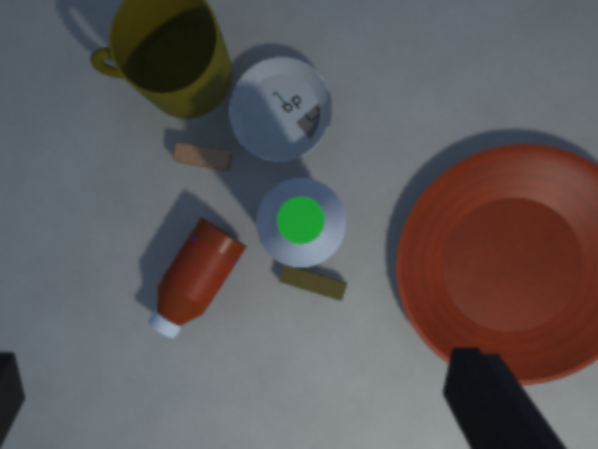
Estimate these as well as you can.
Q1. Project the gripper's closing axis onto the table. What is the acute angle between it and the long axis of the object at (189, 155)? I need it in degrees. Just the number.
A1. 11

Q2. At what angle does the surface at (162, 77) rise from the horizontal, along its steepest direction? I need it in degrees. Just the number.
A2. 0

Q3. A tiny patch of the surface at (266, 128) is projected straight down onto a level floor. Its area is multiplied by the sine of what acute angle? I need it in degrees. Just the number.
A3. 90

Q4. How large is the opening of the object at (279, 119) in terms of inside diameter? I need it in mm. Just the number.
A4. 91

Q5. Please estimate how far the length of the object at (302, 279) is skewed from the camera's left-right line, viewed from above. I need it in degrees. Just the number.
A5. 17

